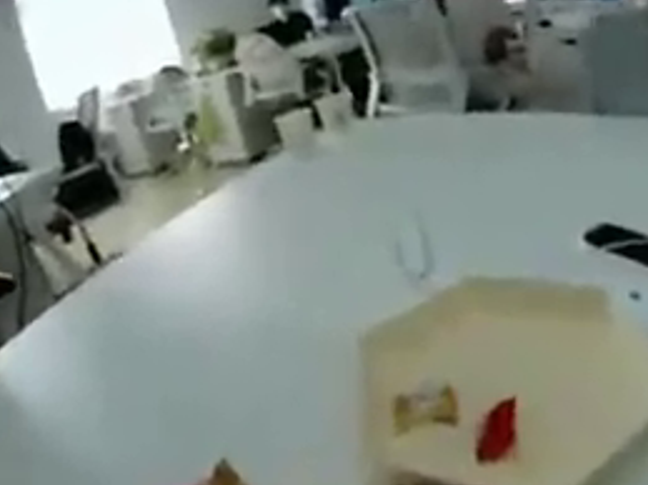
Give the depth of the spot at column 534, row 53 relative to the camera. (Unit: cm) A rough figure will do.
227 cm

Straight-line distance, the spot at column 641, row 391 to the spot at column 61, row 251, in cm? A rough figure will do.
222 cm

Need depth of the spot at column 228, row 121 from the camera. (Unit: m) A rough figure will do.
3.99 m

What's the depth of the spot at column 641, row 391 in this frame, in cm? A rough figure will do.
27 cm

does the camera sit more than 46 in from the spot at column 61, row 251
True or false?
true

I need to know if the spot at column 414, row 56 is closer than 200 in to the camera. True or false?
true

